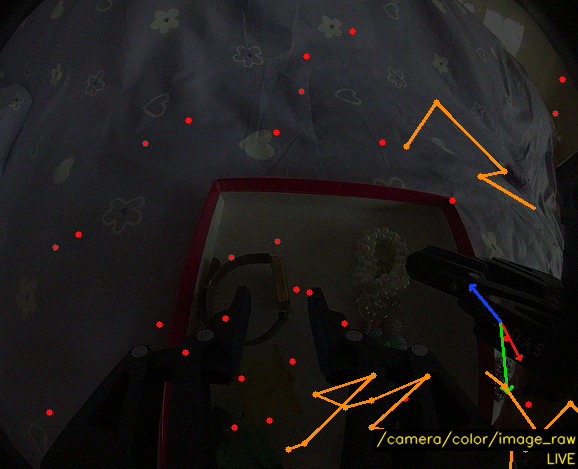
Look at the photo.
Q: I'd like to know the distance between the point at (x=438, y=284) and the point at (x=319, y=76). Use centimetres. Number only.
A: 28.7
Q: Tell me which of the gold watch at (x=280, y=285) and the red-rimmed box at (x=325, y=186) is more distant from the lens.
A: red-rimmed box
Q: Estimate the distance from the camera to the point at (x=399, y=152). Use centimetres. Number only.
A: 20.9
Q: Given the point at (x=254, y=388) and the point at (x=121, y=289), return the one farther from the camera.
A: point at (x=121, y=289)
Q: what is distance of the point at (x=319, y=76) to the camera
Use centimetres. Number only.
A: 24.5
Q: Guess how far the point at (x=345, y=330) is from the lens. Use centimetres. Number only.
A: 8.3
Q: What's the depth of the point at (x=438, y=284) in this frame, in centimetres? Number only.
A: 10.3
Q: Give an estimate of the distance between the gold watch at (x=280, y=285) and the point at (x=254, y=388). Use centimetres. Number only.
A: 6.0
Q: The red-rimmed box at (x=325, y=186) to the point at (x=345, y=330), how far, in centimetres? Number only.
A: 11.5
